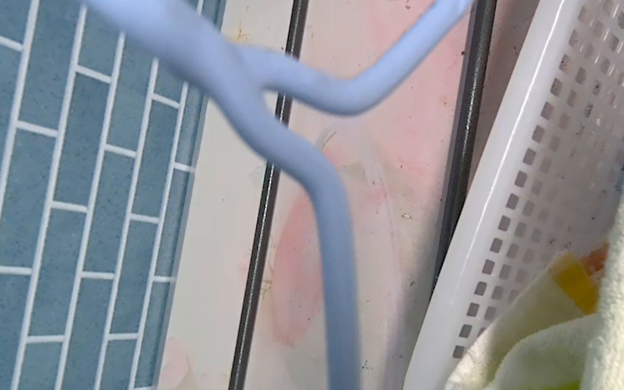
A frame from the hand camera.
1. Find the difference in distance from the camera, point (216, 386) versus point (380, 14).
about 7.9 cm
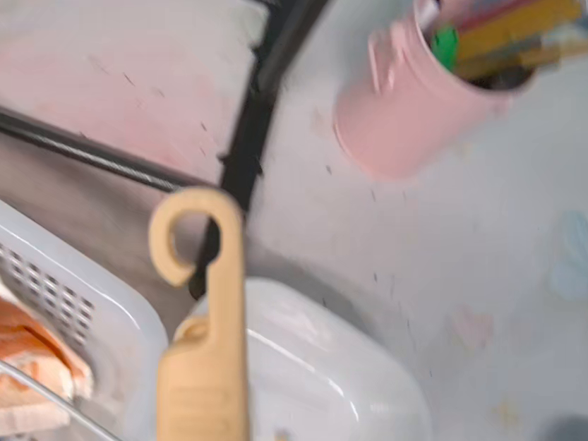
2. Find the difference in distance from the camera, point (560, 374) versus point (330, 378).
about 9.8 cm
